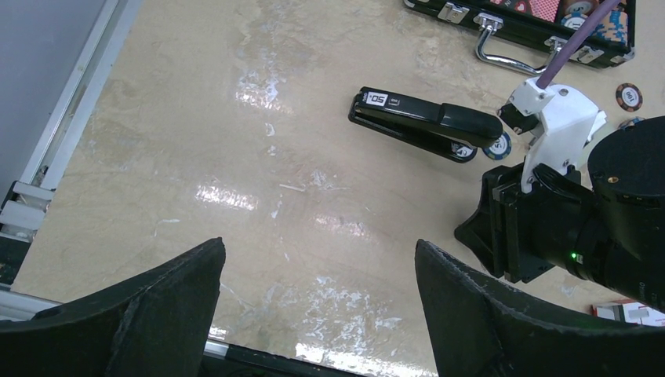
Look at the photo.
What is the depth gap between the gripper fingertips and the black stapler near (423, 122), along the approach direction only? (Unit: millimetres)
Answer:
Depth-wise, along the approach, the black stapler near (423, 122) lies in front of the fingers by 186 millimetres.
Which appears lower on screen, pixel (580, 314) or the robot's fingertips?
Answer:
In the frame, pixel (580, 314) appears lower than the robot's fingertips.
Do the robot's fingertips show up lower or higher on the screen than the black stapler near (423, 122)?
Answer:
In the photo, the robot's fingertips appear lower than the black stapler near (423, 122).
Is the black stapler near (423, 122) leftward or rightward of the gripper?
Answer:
Aligning the TCP with the black stapler near (423, 122) requires a shift to the right.
